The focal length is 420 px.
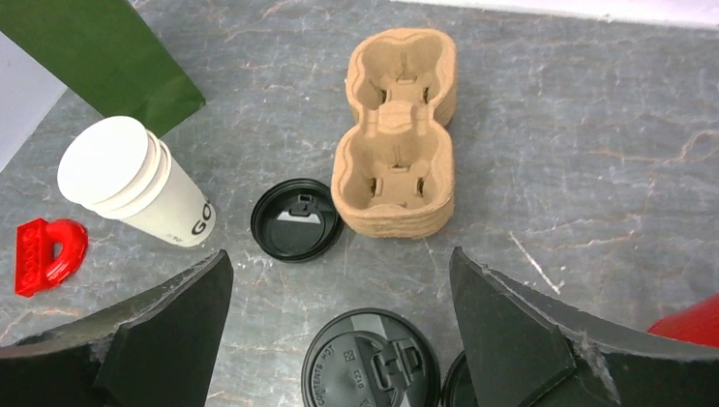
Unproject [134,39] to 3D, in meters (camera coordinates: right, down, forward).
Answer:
(-0.253, -0.185, 0.461)

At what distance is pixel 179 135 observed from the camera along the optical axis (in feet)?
1.82

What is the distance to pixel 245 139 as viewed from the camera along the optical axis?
527mm

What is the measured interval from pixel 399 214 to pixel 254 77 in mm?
346

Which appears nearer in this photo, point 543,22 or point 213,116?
point 543,22

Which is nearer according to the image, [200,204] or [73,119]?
[200,204]

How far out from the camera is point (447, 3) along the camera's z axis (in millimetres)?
565

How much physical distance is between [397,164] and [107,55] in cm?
34.4

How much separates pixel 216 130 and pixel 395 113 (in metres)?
0.27

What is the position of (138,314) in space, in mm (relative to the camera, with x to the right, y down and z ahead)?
(-47, 24, 87)

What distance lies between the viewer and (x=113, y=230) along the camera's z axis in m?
0.51

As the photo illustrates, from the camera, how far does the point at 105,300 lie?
1.515 feet

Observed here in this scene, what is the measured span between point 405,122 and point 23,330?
0.49 metres

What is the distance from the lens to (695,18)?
472 mm

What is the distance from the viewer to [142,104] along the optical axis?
519 mm

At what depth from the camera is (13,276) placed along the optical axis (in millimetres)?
507

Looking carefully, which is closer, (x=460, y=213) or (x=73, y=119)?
(x=460, y=213)

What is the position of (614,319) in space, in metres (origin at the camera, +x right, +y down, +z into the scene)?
(0.212, 0.097, 0.350)

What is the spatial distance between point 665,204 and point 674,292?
82 millimetres

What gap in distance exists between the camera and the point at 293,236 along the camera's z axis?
42.6cm

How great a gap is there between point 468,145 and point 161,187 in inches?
12.27

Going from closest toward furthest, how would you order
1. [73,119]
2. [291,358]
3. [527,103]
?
[291,358] < [527,103] < [73,119]

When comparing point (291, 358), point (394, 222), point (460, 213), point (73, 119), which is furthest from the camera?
point (73, 119)
